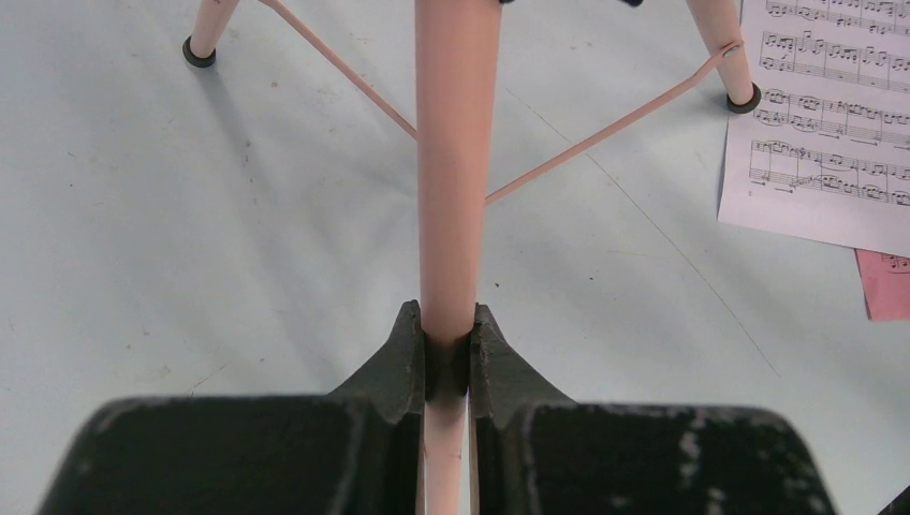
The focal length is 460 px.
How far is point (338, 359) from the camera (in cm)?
29.1
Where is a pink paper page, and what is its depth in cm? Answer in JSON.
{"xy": [882, 267], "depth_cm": 30.2}
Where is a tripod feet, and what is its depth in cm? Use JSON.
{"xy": [737, 107], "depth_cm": 31.5}
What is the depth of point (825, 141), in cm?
31.7
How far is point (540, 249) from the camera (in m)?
0.304
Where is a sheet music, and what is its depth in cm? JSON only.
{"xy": [817, 171], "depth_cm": 31.3}
